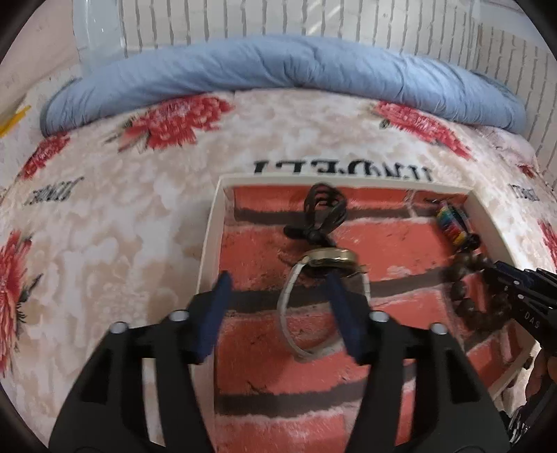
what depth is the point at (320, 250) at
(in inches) About 5.3 in from the camera.
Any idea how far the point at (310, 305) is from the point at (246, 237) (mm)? About 77 mm.
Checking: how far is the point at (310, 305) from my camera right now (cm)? The depth is 14.7 cm.
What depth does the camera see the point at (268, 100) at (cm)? Its depth is about 40.9 cm.
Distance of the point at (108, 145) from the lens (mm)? That's 318 mm.
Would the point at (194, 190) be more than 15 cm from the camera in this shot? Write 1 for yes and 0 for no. 1
